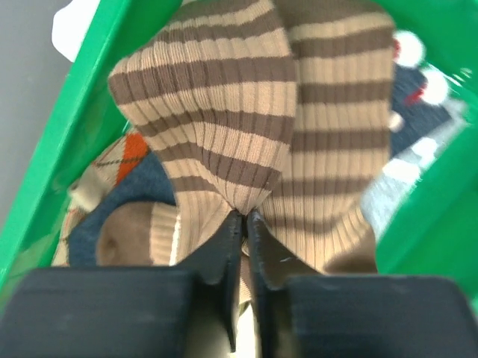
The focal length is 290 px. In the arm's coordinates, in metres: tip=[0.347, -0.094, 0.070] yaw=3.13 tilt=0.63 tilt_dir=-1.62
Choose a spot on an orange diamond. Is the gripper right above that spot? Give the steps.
Orange diamond: pixel (133, 148)
Where the gripper would land: (244, 212)
Gap right in the picture ~ -0.069 m
Gap up in the picture ~ 0.030 m
Picture right, in the arm's axes = (cos(yaw), sin(yaw)) = (cos(3.13), sin(3.13)) = (-1.000, 0.012)
Picture up, in the arm's axes = (-sin(yaw), cos(yaw)) = (-0.012, -1.000)
Move = gap right * picture right + gap up * picture up = -0.069 * (-1.000, 0.012) + 0.030 * (-0.012, -1.000) = (0.069, -0.031) m
Goal = tip + move = (0.347, -0.094) + (0.069, -0.031) = (0.416, -0.125) m
Distance to move = sqrt(0.069**2 + (-0.031)**2) = 0.076 m
Lined up (within 0.02 m)? 0.076 >= 0.02, so no
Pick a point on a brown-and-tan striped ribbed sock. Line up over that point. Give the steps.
Brown-and-tan striped ribbed sock: pixel (246, 112)
Where the gripper would land: (244, 212)
Gap right in the picture ~ 0.000 m
Gap up in the picture ~ 0.052 m
Picture right, in the arm's axes = (cos(yaw), sin(yaw)) = (cos(3.13), sin(3.13)) = (-1.000, 0.012)
Picture up, in the arm's axes = (-sin(yaw), cos(yaw)) = (-0.012, -1.000)
Move = gap right * picture right + gap up * picture up = 0.000 * (-1.000, 0.012) + 0.052 * (-0.012, -1.000) = (-0.001, -0.052) m
Goal = tip + move = (0.347, -0.094) + (-0.001, -0.052) = (0.346, -0.146) m
Distance to move = sqrt((-0.001)**2 + (-0.052)**2) = 0.052 m
Lined up to begin with (within 0.02 m)? 0.052 >= 0.02, so no
